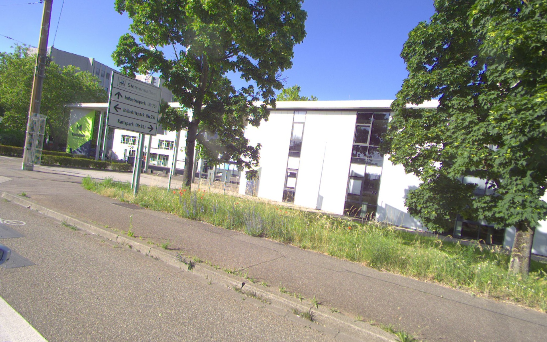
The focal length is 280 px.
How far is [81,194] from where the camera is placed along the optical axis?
10433mm

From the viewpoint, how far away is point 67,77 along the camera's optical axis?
45.5 metres

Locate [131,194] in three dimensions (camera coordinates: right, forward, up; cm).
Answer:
(-677, 1330, -72)

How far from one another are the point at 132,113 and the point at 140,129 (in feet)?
1.90

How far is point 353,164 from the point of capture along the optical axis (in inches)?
831

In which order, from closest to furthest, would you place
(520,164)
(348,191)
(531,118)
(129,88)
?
(531,118) < (520,164) < (129,88) < (348,191)

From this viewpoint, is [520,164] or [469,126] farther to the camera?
[469,126]

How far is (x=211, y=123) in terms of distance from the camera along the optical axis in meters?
13.5

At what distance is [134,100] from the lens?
10.1m

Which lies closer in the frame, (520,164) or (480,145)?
(520,164)

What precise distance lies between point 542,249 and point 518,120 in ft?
53.1

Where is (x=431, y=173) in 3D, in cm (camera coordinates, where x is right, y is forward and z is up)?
(419, 753, 14)

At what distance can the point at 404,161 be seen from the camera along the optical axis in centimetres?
819

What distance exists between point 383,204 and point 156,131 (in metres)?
15.5

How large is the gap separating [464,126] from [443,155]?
1.36 m

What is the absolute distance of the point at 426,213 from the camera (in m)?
8.04

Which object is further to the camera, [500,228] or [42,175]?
[42,175]

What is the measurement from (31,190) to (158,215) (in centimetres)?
582

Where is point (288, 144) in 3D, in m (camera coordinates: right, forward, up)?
(1.20, 24.09, 2.79)

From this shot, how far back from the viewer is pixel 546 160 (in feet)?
17.0

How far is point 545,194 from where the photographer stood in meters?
6.59

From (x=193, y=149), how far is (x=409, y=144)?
934 centimetres

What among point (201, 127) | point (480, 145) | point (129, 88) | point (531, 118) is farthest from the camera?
point (201, 127)
